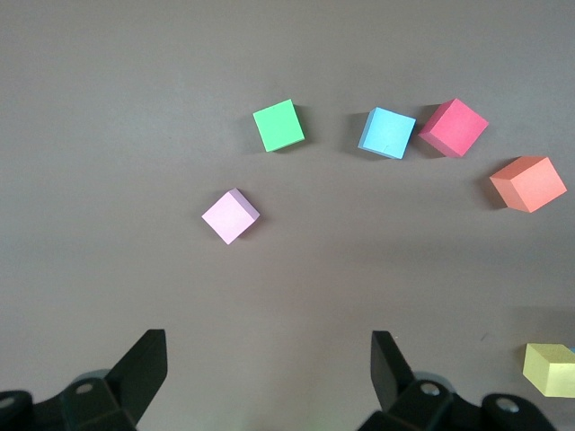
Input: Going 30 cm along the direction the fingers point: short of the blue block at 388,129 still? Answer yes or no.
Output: Yes
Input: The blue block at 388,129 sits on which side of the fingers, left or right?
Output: right
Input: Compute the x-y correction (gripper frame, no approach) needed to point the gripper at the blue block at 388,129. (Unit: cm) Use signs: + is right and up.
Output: 15, 16
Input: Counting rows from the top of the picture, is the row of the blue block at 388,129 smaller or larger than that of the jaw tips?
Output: Smaller
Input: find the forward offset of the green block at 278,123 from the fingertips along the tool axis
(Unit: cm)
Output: 37
